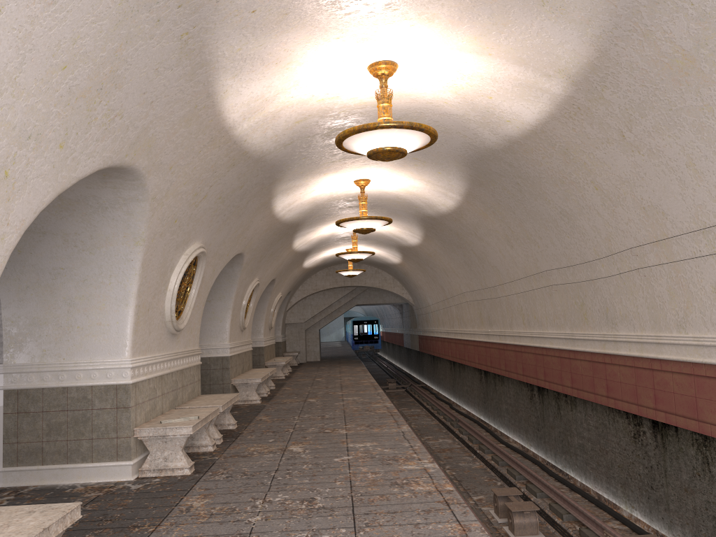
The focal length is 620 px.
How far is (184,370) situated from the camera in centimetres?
868

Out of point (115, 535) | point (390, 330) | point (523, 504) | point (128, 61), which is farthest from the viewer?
point (390, 330)

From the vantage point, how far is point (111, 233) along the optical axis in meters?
6.13

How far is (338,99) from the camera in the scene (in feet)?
22.5

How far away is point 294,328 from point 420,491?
21423 mm

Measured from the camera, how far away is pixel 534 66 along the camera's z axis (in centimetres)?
560

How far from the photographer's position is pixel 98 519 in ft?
16.4

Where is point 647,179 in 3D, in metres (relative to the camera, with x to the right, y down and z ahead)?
(2.73, -0.84, 5.86)

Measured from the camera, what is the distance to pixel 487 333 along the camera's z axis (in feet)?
45.9

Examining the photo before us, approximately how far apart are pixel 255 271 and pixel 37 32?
10.4 meters

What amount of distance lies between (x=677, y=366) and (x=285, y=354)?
19.5 m

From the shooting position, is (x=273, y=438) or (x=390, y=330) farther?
(x=390, y=330)

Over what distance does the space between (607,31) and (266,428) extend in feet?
23.0

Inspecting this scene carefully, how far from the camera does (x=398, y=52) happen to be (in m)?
5.84

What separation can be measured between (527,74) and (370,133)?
5.14 feet

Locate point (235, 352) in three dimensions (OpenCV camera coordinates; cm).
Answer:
(-259, 178, 1310)

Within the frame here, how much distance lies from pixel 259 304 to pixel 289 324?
8424mm

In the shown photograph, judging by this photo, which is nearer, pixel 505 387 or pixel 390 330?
pixel 505 387

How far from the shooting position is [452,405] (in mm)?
18097

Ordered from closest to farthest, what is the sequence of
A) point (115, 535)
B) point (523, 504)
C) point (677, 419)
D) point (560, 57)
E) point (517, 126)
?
point (115, 535), point (560, 57), point (677, 419), point (517, 126), point (523, 504)

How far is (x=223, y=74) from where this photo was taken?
16.9 feet

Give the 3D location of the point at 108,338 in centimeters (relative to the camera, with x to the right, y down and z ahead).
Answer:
(-259, 73, 645)
